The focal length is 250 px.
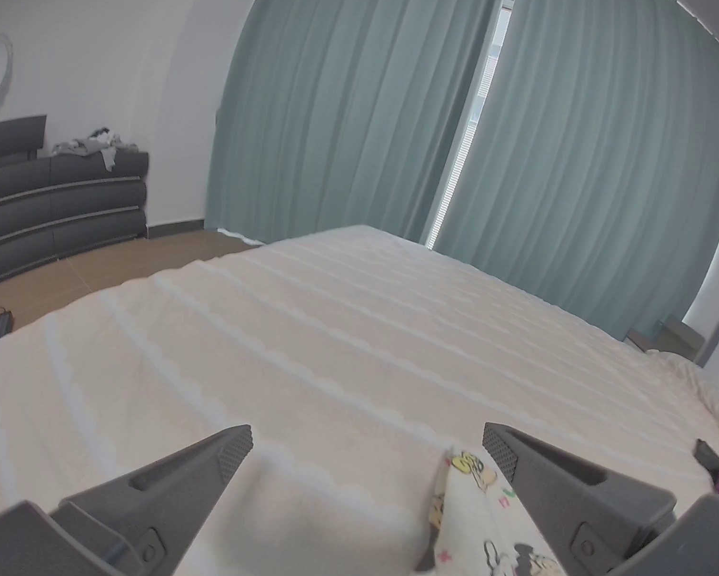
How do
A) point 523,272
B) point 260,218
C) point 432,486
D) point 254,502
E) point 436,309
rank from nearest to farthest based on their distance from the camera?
point 254,502 < point 432,486 < point 436,309 < point 523,272 < point 260,218

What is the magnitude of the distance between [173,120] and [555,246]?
7.461 feet

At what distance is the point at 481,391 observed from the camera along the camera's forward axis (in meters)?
0.24

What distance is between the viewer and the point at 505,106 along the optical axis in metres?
0.92

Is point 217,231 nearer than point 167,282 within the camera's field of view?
No

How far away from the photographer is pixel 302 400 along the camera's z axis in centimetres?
18.0

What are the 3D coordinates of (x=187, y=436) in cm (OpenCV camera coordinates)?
(-11.2, 9.3, 12.3)

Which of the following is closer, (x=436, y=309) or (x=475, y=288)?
(x=436, y=309)

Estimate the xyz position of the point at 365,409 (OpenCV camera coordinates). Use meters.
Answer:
(0.005, 0.100, 0.189)

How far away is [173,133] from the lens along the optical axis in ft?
3.85

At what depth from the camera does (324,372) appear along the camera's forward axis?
0.21 meters

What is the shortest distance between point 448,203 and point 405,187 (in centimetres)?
23.4

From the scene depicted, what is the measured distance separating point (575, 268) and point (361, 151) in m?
1.29

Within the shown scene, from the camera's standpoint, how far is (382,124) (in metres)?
1.14

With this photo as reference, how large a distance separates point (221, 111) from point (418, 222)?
1581 millimetres

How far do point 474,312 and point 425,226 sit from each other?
830 mm

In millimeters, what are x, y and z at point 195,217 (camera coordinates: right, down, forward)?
(-1207, -533, 1608)

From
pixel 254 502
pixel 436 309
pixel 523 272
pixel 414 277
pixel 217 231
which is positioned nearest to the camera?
pixel 254 502

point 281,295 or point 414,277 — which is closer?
point 281,295

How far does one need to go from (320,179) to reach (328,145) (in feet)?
0.64

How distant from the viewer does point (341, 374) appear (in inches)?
8.64

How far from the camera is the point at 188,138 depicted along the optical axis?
4.197 feet

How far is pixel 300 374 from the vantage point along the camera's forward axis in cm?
20.6
